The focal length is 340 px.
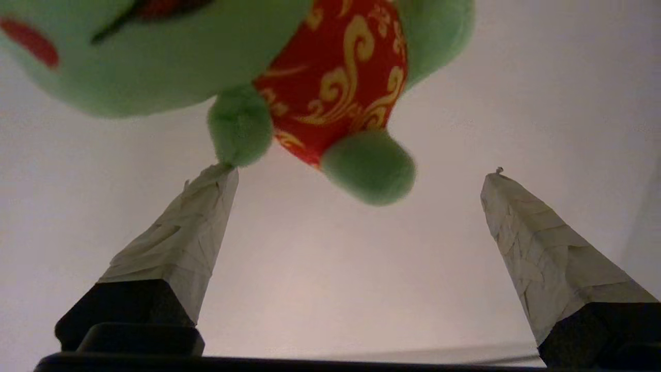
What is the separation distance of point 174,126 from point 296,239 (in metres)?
0.110

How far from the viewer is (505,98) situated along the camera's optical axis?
31.8 centimetres

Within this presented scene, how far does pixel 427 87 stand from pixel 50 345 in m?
0.304

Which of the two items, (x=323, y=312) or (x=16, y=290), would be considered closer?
(x=16, y=290)

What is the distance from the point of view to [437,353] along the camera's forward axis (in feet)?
1.197

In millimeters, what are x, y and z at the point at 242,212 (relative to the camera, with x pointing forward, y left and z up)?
(218, 58, -14)

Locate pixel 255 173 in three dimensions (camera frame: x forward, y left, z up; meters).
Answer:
(0.217, 0.049, 0.011)

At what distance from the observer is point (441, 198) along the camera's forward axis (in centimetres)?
31.0

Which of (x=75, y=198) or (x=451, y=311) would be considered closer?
(x=75, y=198)

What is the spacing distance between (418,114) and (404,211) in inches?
3.23

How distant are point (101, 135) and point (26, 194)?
0.044 meters

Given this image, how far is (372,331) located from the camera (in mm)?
305

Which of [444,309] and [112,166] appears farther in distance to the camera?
[444,309]

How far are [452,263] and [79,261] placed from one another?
1.007ft

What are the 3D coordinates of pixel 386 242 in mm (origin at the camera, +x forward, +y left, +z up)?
(287, -46, -44)

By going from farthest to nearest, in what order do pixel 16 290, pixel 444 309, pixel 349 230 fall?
pixel 444 309 → pixel 349 230 → pixel 16 290

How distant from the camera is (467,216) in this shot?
1.099 ft

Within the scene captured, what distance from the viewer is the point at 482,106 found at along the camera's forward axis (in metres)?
0.309

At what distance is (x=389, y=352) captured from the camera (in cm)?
32.5

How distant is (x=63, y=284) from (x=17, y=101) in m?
0.094

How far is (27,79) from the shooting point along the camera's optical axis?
0.501 ft

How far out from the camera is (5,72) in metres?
0.149

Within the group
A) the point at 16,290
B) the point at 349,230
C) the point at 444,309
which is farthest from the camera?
the point at 444,309
